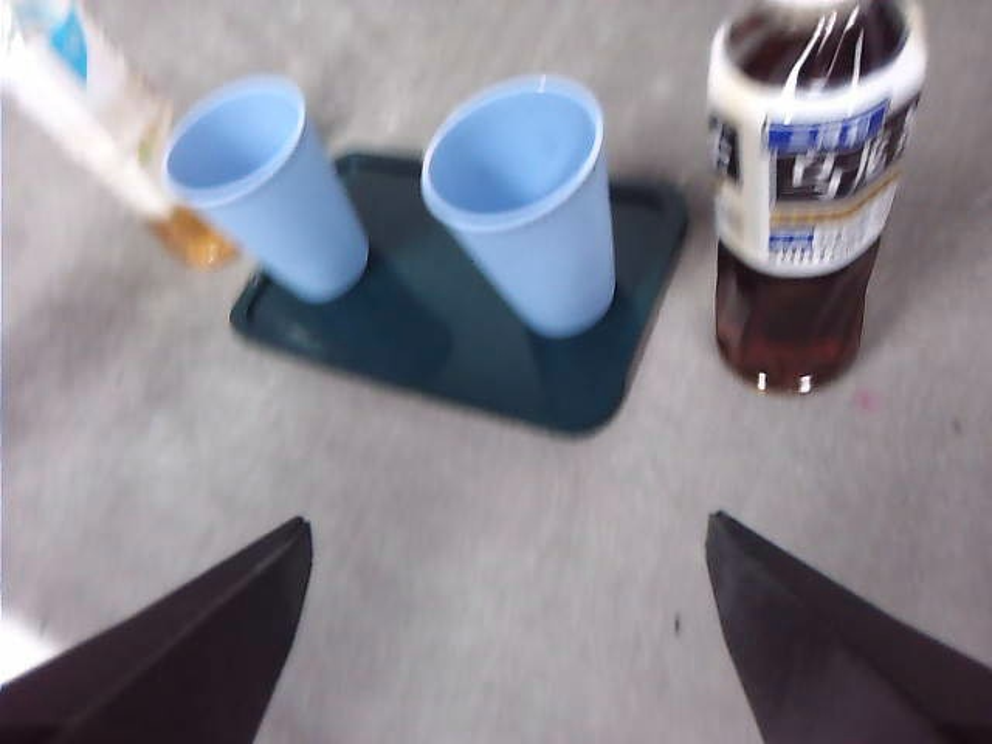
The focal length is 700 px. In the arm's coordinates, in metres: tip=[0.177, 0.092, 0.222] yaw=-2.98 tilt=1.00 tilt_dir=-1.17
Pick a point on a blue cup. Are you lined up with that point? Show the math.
Blue cup: at (245, 158)
Going straight down, the gripper lands at: (681, 709)
Error right in the picture ≈ -0.203 m
Error up in the picture ≈ 0.289 m
Picture right, in the arm's axes = (cos(yaw), sin(yaw)) = (cos(-2.98), sin(-2.98)) = (-0.987, -0.161)
Picture up, in the arm's axes = (-sin(yaw), cos(yaw)) = (0.161, -0.987)
Move = error right · picture right + error up · picture up = -0.203 · (-0.987, -0.161) + 0.289 · (0.161, -0.987) = (0.247, -0.253) m
New position = tip + move = (0.177, 0.092) + (0.247, -0.253) = (0.424, -0.161) m
Length of the move = √(0.247² + (-0.253)²) = 0.354 m
Lined up (within 0.02 m)? 0.354 ≥ 0.02, so no
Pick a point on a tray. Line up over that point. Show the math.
Tray: at (422, 326)
Going straight down, the gripper lands at: (681, 709)
Error right in the picture ≈ -0.122 m
Error up in the picture ≈ 0.207 m
Picture right, in the arm's axes = (cos(yaw), sin(yaw)) = (cos(-2.98), sin(-2.98)) = (-0.987, -0.161)
Picture up, in the arm's axes = (-sin(yaw), cos(yaw)) = (0.161, -0.987)
Move = error right · picture right + error up · picture up = -0.122 · (-0.987, -0.161) + 0.207 · (0.161, -0.987) = (0.154, -0.185) m
New position = tip + move = (0.177, 0.092) + (0.154, -0.185) = (0.331, -0.093) m
Length of the move = √(0.154² + (-0.185)²) = 0.241 m
Already lined up (within 0.02 m)? 0.241 ≥ 0.02, so no
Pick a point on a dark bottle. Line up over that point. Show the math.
Dark bottle: at (814, 78)
Going straight down, the gripper lands at: (681, 709)
Error right in the picture ≈ 0.078 m
Error up in the picture ≈ 0.131 m
Picture right, in the arm's axes = (cos(yaw), sin(yaw)) = (cos(-2.98), sin(-2.98)) = (-0.987, -0.161)
Picture up, in the arm's axes = (-sin(yaw), cos(yaw)) = (0.161, -0.987)
Move = error right · picture right + error up · picture up = 0.078 · (-0.987, -0.161) + 0.131 · (0.161, -0.987) = (-0.056, -0.142) m
New position = tip + move = (0.177, 0.092) + (-0.056, -0.142) = (0.121, -0.050) m
Length of the move = √((-0.056)² + (-0.142)²) = 0.153 m
Already lined up (within 0.02 m)? 0.153 ≥ 0.02, so no
